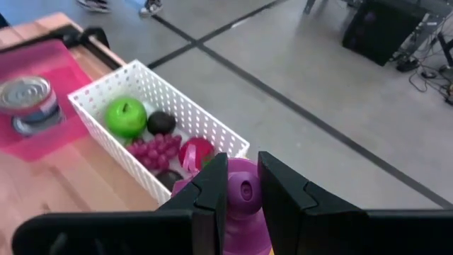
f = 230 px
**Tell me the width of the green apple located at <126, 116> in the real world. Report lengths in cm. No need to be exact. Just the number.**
8

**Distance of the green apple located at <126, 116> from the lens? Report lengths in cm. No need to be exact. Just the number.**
43

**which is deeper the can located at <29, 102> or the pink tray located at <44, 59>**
pink tray

